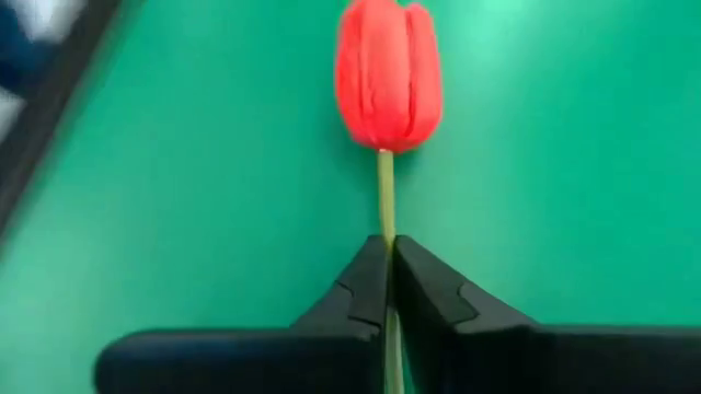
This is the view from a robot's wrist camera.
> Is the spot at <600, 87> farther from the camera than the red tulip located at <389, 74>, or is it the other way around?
The spot at <600, 87>
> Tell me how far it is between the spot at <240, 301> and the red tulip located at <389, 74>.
81 millimetres
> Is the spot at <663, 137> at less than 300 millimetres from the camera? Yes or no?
Yes
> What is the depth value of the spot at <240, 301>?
110 millimetres
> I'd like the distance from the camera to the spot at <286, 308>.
110 millimetres
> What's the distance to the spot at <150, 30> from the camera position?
138 millimetres
